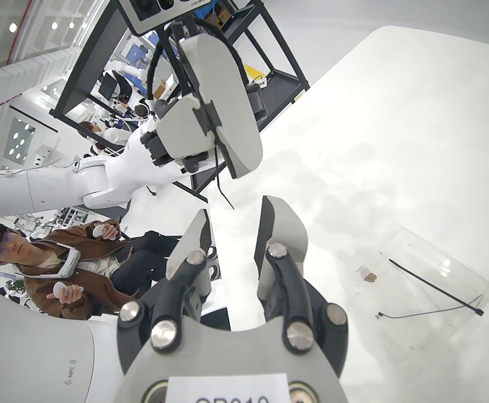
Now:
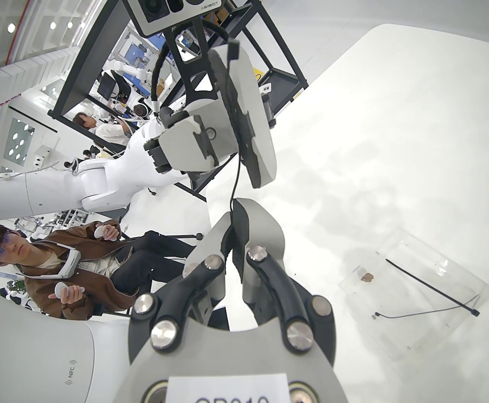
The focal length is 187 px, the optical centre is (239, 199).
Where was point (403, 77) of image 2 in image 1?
[405, 78]
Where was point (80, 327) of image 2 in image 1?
[79, 327]
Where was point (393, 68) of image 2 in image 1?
[395, 69]
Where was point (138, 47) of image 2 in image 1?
[140, 48]
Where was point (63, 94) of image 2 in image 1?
[65, 94]
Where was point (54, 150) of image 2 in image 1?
[54, 150]
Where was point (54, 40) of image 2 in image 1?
[55, 40]
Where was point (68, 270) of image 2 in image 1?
[68, 269]
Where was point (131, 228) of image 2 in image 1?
[132, 228]
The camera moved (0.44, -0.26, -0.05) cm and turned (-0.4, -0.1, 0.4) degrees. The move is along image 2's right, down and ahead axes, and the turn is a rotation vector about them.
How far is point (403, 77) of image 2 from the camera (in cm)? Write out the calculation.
Match in image 1: (405, 78)
Lens distortion: too large to triangulate
Depth by eye ≈ 28.9 cm
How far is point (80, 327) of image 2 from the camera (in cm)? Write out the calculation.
Match in image 1: (79, 327)
Lens distortion: too large to triangulate
Depth by eye ≈ 36.8 cm
